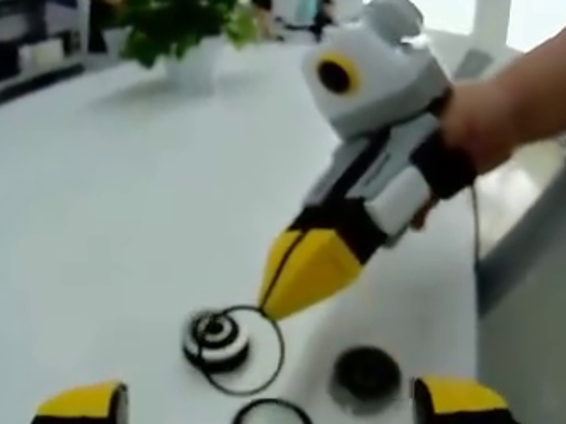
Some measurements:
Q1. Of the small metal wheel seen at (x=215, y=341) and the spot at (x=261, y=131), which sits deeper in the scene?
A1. The spot at (x=261, y=131).

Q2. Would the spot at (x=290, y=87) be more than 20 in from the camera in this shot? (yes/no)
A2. Yes.

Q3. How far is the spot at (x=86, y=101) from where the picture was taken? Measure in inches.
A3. About 29.9 in.

